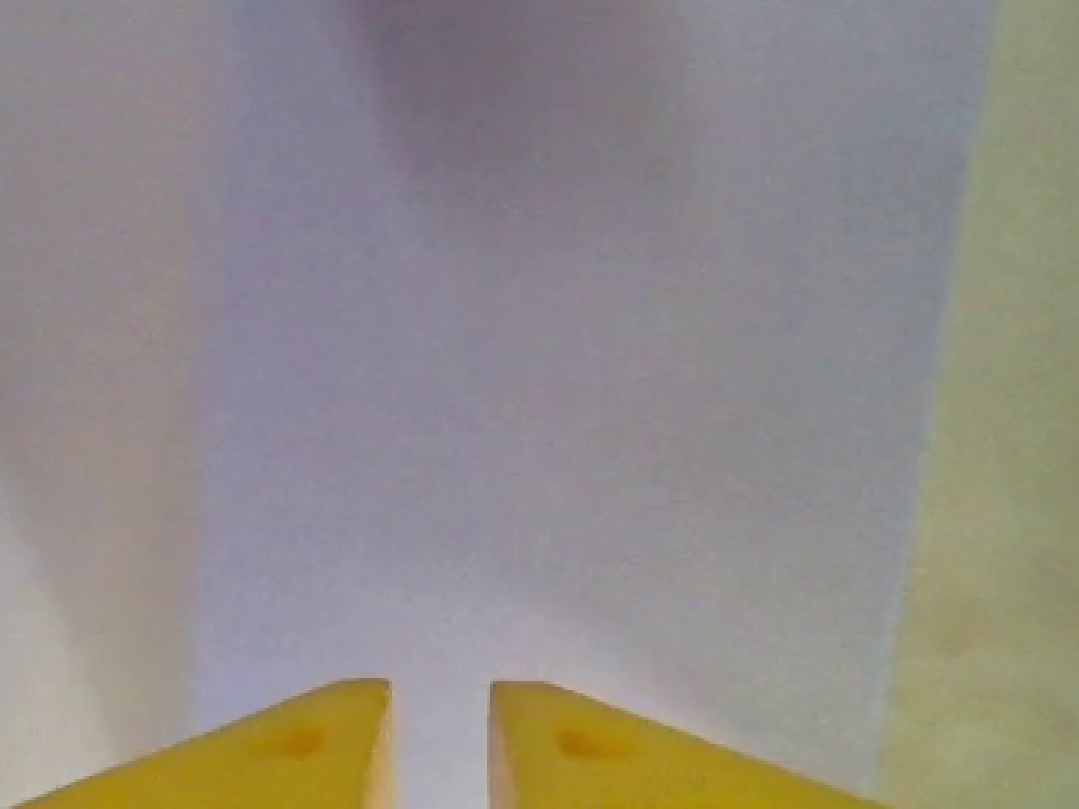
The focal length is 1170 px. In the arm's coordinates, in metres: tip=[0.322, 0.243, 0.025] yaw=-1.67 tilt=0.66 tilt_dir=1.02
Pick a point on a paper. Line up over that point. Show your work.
Paper: at (587, 168)
Going straight down, the gripper lands at: (546, 660)
Offset right in the image ~ 0.004 m
Offset up in the image ~ 0.045 m
Image right, in the arm's axes = (cos(yaw), sin(yaw)) = (cos(-1.67), sin(-1.67)) = (-0.099, -0.995)
Image up, in the arm's axes = (-sin(yaw), cos(yaw)) = (0.995, -0.099)
Move = offset right * image right + offset up * image up = 0.004 * (-0.099, -0.995) + 0.045 * (0.995, -0.099) = (0.044, -0.008) m
New position = tip + move = (0.322, 0.243) + (0.044, -0.008) = (0.366, 0.235) m
Distance to move = sqrt(0.044**2 + (-0.008)**2) = 0.045 m
Lined up before the move (within 0.02 m)? 0.045 >= 0.02, so no
